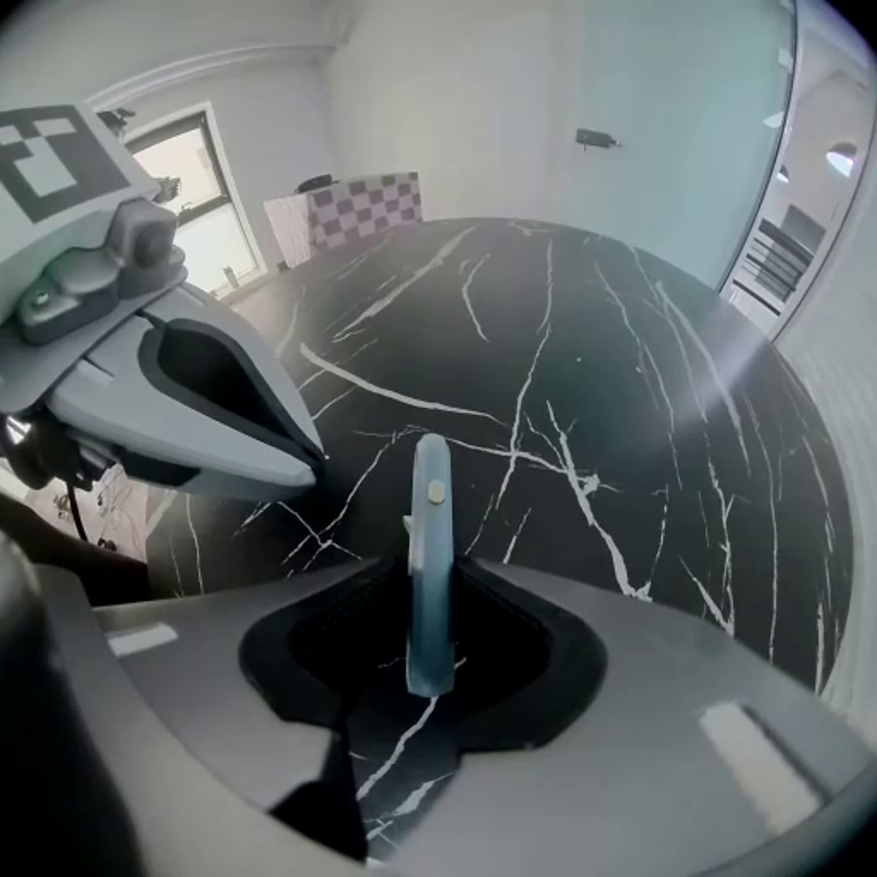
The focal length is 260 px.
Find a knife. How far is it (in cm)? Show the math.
Pixel: (429, 550)
Endpoints: (408, 566), (453, 565)
Apparent size = sqrt((453 - 408)**2 + (566 - 565)**2) = 45 px
Real size ~ 1.8 cm
Depth = focal length * real size / apparent size = 260 * 1.8 / 45 = 10.4 cm
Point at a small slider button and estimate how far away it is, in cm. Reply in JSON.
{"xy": [437, 490], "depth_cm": 11.1}
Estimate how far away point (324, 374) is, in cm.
19.1
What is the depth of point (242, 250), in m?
2.02
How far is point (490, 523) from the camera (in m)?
0.12
